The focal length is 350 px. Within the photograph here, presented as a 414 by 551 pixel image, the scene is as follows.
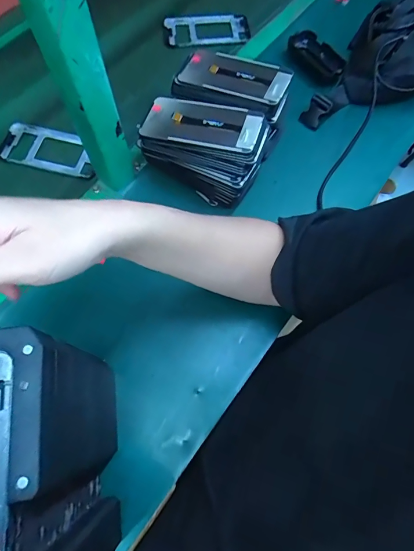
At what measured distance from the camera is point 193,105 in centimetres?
48.6

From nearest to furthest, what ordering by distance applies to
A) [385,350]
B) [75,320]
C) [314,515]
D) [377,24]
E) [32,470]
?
1. [32,470]
2. [385,350]
3. [314,515]
4. [75,320]
5. [377,24]

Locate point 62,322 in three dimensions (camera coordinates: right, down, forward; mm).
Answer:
(-168, 55, 409)

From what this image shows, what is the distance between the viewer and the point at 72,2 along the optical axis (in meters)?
0.293

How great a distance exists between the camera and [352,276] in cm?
29.1

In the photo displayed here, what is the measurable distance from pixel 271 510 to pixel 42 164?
0.556m

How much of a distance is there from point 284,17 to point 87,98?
0.682 metres

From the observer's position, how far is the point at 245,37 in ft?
2.171

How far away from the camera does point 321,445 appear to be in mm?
295

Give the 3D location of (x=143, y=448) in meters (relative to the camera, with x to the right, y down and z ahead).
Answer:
(-0.075, 0.204, 0.413)

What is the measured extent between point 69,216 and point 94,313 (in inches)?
8.15

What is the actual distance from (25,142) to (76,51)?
300 millimetres

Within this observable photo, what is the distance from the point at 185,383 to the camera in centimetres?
42.9

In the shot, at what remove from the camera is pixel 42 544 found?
9.68 inches

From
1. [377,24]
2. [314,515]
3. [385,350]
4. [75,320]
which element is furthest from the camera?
[377,24]

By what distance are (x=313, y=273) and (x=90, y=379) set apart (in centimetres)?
23.8

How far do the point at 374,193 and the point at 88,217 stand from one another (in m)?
0.609

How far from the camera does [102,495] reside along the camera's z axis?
0.386 meters

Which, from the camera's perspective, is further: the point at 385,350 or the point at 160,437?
the point at 160,437

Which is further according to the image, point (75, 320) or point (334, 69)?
point (334, 69)

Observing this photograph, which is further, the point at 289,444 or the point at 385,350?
the point at 289,444

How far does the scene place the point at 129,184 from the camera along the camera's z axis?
522 millimetres

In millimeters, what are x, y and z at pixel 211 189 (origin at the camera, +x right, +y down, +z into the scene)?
(6, -124, 507)
